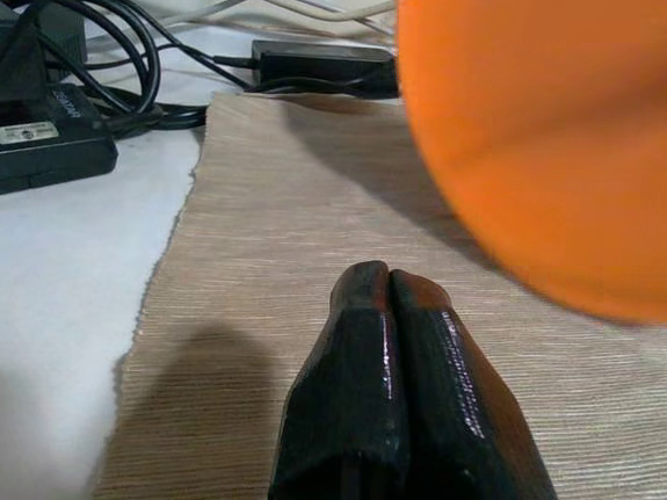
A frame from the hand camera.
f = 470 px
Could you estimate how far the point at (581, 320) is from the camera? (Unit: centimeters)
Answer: 18.8
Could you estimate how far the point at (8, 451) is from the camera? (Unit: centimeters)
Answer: 12.7
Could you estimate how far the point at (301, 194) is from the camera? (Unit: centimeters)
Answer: 25.6
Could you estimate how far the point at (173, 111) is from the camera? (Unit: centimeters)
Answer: 32.3
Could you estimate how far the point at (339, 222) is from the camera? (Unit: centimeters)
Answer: 23.4
